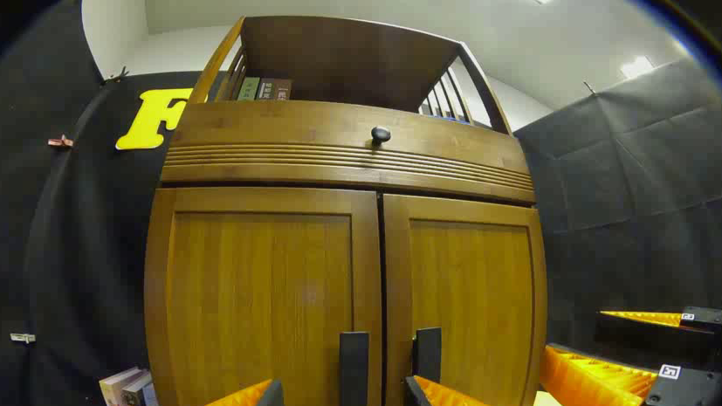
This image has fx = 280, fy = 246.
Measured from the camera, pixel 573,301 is 85.8 cm away.
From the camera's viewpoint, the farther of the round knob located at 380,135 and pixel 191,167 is the round knob located at 380,135.
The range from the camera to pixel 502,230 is 37.6 cm.
